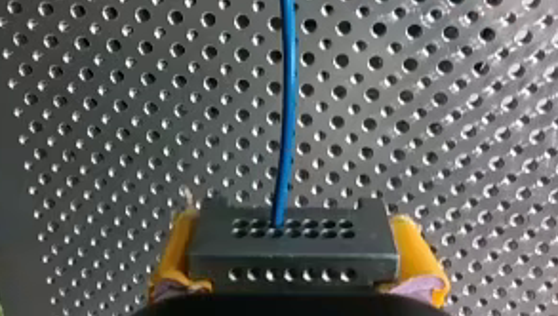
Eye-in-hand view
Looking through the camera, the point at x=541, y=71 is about 0.327 m away.
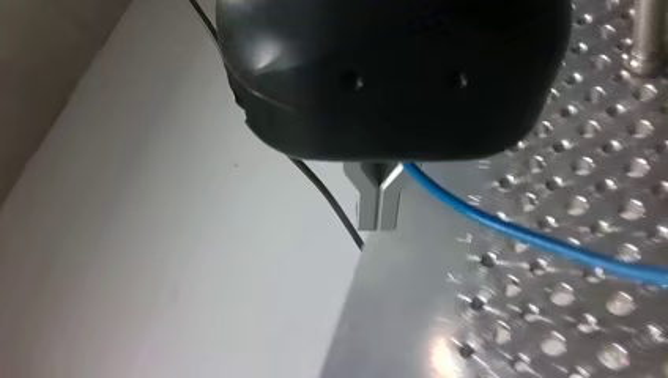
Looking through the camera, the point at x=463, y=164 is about 0.240 m away.
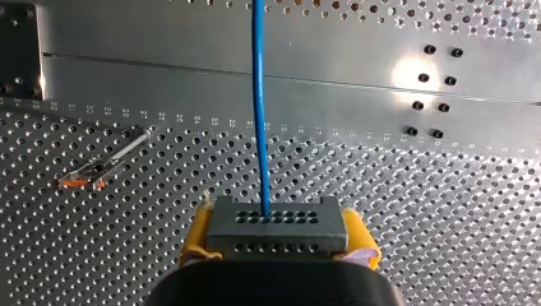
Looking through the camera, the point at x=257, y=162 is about 0.454 m away.
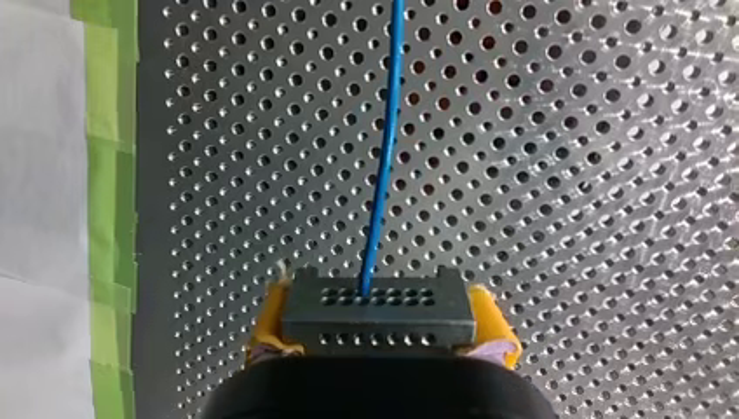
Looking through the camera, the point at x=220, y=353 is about 0.457 m away.
